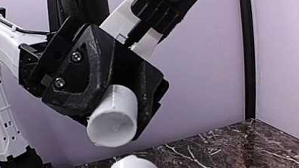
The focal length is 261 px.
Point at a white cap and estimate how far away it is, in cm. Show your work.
Pixel: (113, 120)
Endpoints: (112, 85), (112, 147)
Apparent size = 147 - 85 = 62 px
Actual size ≈ 3.2 cm
Depth = focal length × actual size / apparent size = 261 × 3.2 / 62 = 13.5 cm
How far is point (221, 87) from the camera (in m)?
0.866
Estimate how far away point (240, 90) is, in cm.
89.4
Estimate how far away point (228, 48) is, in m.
0.835
